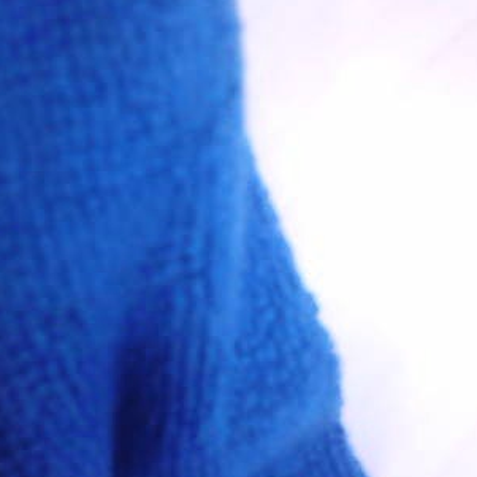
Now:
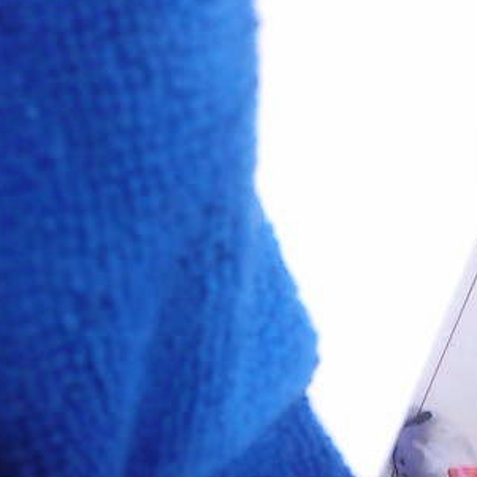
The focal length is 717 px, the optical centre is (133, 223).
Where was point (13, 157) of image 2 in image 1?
moved
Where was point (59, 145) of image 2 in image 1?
moved
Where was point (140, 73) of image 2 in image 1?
moved
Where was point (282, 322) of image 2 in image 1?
moved
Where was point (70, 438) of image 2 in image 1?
moved
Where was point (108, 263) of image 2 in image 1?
moved
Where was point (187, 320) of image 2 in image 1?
moved
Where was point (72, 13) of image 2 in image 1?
moved
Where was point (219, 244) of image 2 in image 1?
moved
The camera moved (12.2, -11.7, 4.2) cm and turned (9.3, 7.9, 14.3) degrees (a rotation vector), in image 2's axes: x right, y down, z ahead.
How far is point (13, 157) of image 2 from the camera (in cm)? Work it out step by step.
In image 1: it moved, so can't triangulate
Depth by eye ≈ 7.5 cm
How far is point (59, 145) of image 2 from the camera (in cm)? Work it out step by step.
In image 1: it moved, so can't triangulate
Depth by eye ≈ 7.3 cm
